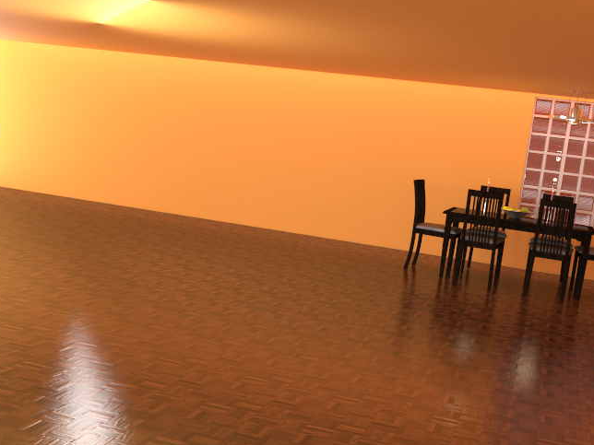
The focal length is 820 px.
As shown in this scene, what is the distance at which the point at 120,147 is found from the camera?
949 cm

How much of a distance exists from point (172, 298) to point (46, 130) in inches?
216

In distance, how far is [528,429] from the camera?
10.9 feet

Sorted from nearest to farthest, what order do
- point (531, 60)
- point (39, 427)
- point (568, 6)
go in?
point (39, 427) < point (568, 6) < point (531, 60)

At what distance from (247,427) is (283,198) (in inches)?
237

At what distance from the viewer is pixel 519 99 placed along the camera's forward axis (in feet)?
26.6

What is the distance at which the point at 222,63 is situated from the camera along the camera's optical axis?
903cm

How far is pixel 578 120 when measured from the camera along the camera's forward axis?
6.80 m

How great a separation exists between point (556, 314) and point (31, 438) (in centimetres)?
429

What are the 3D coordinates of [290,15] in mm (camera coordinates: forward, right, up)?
(4473, -37, 1127)

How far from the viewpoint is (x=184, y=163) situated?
30.4 ft

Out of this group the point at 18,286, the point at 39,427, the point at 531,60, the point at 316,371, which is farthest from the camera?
the point at 531,60

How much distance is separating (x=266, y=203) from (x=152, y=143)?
1.52 metres

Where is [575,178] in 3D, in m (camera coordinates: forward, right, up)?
(8.00, 2.73, 0.43)

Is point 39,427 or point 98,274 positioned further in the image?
point 98,274

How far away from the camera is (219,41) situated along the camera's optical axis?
647cm

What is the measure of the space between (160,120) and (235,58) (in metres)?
1.74

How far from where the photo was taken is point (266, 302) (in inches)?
204

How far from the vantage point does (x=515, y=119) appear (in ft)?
26.7

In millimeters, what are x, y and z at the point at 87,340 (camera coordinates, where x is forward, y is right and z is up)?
(3883, -994, -560)

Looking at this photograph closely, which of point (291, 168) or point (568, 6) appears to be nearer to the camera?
point (568, 6)

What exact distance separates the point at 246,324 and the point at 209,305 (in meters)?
0.45

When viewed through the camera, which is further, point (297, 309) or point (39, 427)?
point (297, 309)
